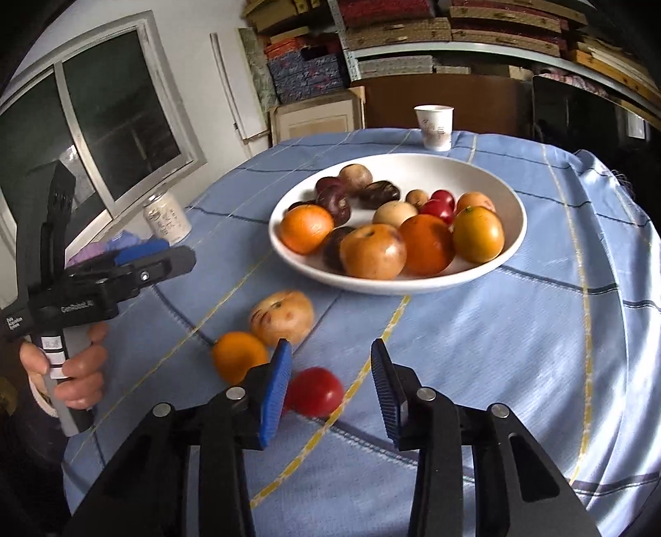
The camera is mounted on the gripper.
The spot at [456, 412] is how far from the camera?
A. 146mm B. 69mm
B

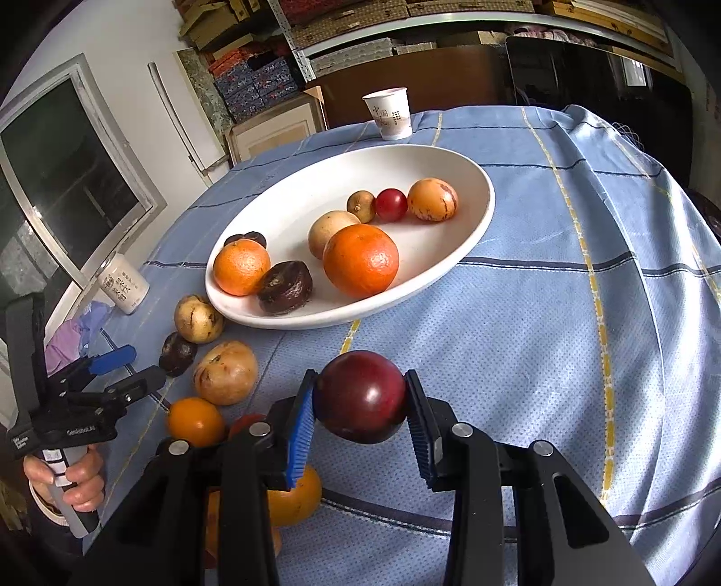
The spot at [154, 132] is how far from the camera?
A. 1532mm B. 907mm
B

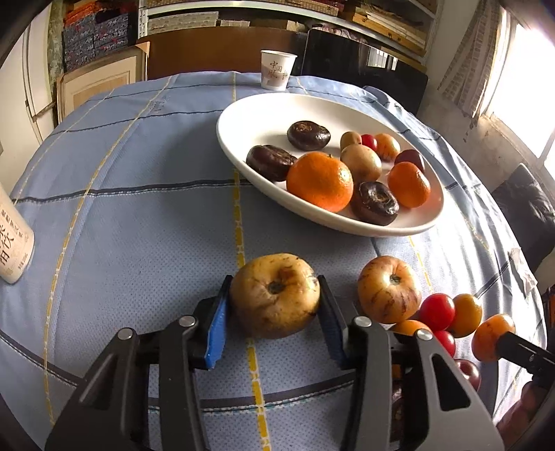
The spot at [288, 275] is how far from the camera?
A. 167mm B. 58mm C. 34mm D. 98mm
D

